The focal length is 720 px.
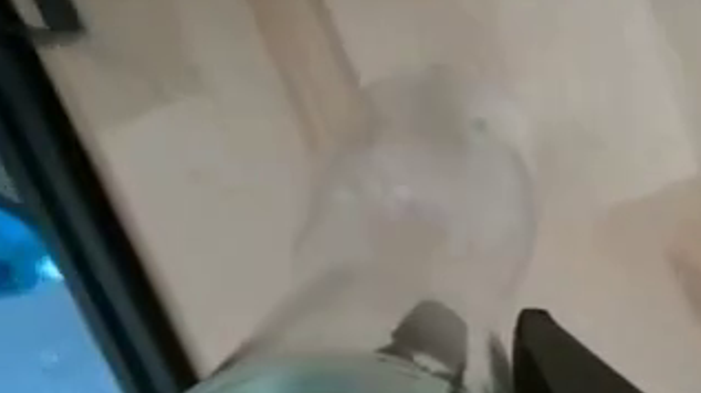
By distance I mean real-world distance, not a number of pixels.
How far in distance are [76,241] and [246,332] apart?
0.224 ft

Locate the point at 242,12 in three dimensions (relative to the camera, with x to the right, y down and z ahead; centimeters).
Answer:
(-3.5, -6.1, 24.8)

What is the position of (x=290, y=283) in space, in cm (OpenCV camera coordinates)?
(-2.1, 3.1, 26.2)

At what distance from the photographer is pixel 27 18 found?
10.25 inches

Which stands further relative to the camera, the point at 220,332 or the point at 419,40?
the point at 220,332

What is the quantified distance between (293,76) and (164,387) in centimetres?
12.2

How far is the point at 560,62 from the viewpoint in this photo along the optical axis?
232 mm

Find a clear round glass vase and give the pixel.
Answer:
(412,219)

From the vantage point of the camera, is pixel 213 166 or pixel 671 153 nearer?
pixel 671 153

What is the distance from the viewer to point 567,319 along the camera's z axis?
24.8 cm

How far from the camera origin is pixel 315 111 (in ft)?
0.819

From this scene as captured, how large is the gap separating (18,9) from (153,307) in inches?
4.42

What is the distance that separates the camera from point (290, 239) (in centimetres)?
25.9

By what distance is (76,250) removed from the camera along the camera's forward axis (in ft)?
0.883

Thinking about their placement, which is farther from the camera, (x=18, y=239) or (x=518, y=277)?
(x=18, y=239)

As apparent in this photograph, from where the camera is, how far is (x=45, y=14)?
25.9 centimetres

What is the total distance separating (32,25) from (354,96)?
0.370ft

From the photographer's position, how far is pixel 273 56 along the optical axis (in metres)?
0.249
